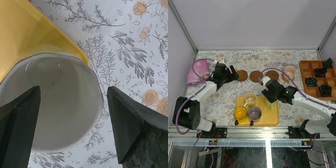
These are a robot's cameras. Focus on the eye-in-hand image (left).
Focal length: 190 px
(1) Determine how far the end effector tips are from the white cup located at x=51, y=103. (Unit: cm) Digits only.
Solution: 6.9
